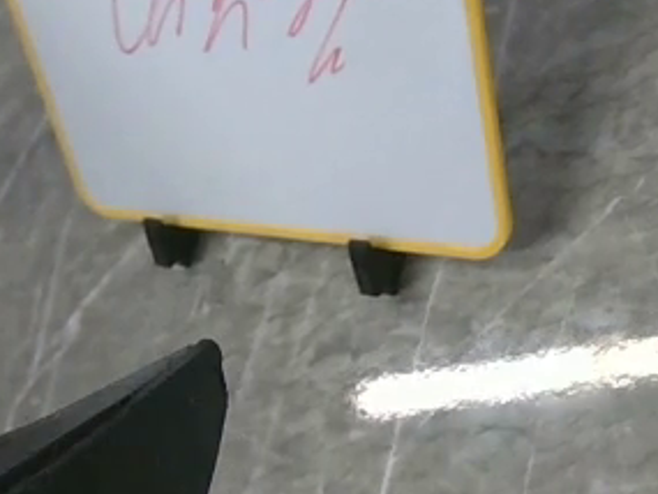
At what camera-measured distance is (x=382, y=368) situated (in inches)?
18.76

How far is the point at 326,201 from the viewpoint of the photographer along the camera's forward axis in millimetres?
474

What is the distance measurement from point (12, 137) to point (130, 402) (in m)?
0.620

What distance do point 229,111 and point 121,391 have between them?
371mm

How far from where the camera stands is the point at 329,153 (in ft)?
1.502

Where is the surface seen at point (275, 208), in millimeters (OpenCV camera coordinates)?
(-26, -20, 498)

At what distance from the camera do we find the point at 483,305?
17.71 inches

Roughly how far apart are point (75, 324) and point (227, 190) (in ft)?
0.553

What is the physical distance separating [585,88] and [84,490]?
38.5 centimetres

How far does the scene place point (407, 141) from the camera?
42.5cm

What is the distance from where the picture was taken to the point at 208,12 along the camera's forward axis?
18.22 inches

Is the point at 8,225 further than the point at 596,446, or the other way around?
the point at 8,225

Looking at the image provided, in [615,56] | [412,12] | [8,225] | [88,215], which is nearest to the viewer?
[412,12]

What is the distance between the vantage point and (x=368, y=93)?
42.6cm

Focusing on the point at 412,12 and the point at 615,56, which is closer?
the point at 412,12

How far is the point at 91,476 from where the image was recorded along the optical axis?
0.109 m

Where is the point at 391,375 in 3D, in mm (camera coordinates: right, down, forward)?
(33, 66, 472)

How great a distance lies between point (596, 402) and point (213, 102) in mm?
248

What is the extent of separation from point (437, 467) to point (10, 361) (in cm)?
33.1

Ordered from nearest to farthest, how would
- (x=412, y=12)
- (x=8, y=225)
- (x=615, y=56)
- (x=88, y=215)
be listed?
(x=412, y=12) < (x=615, y=56) < (x=88, y=215) < (x=8, y=225)

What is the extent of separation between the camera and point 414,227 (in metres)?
0.446

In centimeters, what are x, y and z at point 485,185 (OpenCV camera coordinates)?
(7.2, -2.8, 41.0)
